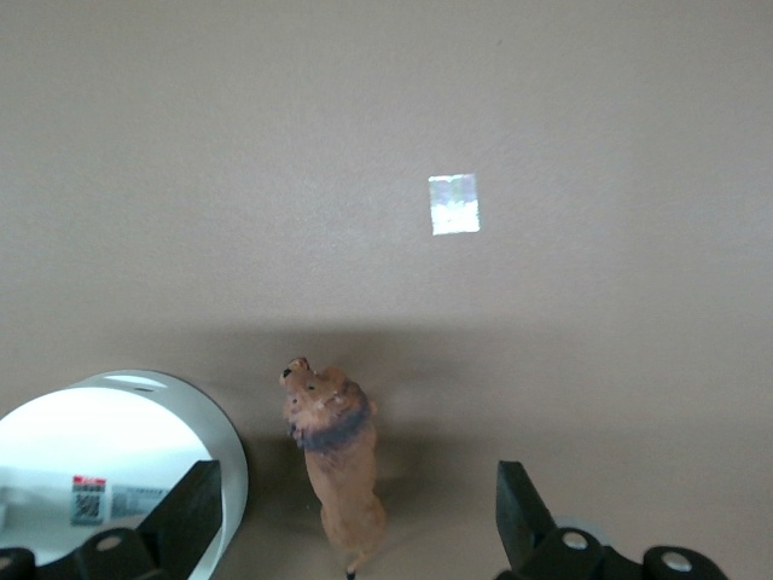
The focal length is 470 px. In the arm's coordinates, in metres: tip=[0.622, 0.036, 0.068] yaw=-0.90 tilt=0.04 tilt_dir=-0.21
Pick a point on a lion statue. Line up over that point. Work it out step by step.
Lion statue: pixel (338, 465)
Where the gripper would land: (362, 445)
Offset right in the image ≈ -0.010 m
Offset up in the image ≈ -0.008 m
Image right, in the arm's axes = (cos(yaw), sin(yaw)) = (cos(-0.90), sin(-0.90)) = (0.622, -0.783)
Image up, in the arm's axes = (-sin(yaw), cos(yaw)) = (0.783, 0.622)
Move = offset right * image right + offset up * image up = -0.010 * (0.622, -0.783) + (-0.008) * (0.783, 0.622) = (-0.012, 0.003) m
Target = tip + move = (0.622, 0.036) + (-0.012, 0.003) = (0.610, 0.039) m
Length of the move = sqrt((-0.012)^2 + 0.003^2) = 0.012 m
Lined up already (within 0.02 m)? 0.012 < 0.02, so yes
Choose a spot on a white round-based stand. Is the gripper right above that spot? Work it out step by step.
White round-based stand: pixel (115, 470)
Where the gripper would land: (362, 445)
Offset right in the image ≈ -0.115 m
Offset up in the image ≈ -0.018 m
Image right, in the arm's axes = (cos(yaw), sin(yaw)) = (cos(-0.90), sin(-0.90)) = (0.622, -0.783)
Image up, in the arm's axes = (-sin(yaw), cos(yaw)) = (0.783, 0.622)
Move = offset right * image right + offset up * image up = -0.115 * (0.622, -0.783) + (-0.018) * (0.783, 0.622) = (-0.086, 0.079) m
Target = tip + move = (0.622, 0.036) + (-0.086, 0.079) = (0.536, 0.115) m
Length of the move = sqrt((-0.086)^2 + 0.079^2) = 0.117 m
Lined up (within 0.02 m)? 0.117 >= 0.02, so no
